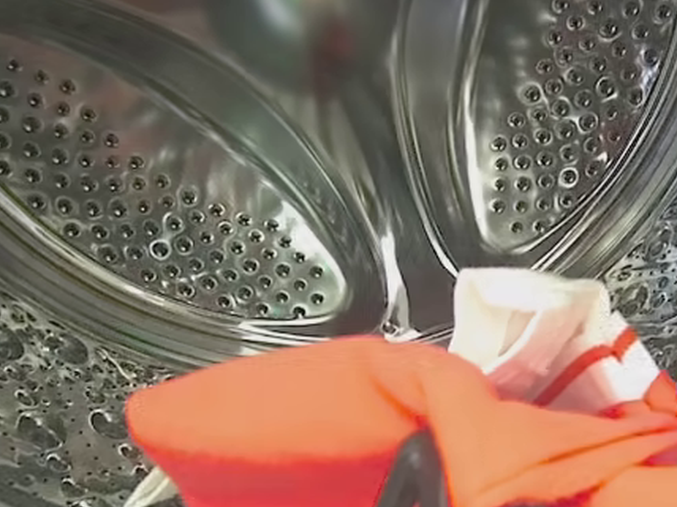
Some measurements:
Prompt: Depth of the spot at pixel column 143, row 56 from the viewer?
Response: 45.8 centimetres.

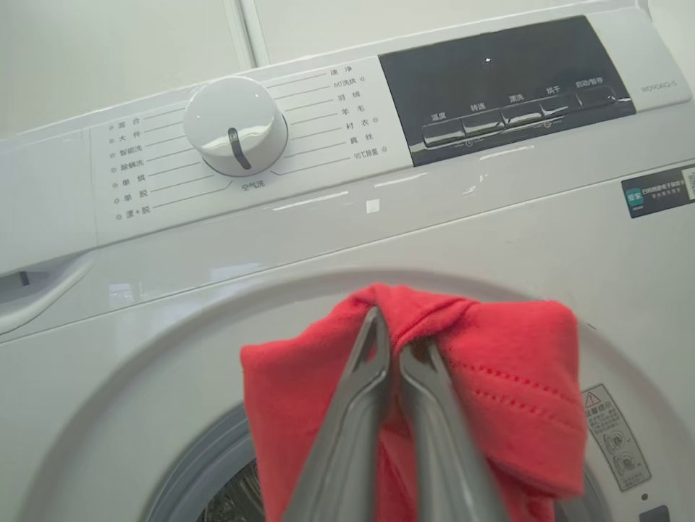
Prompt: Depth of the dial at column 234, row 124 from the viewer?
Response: 19.7 centimetres.

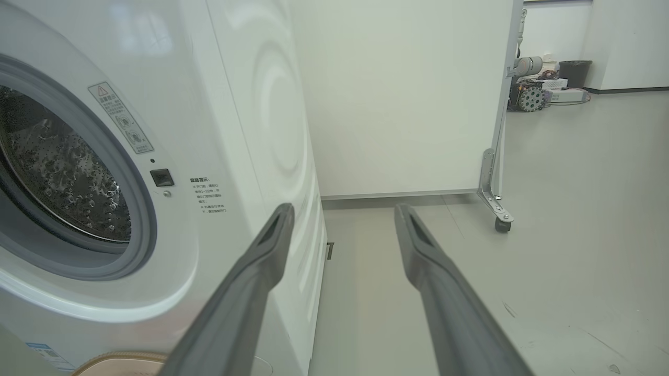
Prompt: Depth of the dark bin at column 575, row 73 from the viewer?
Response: 231.9 centimetres.

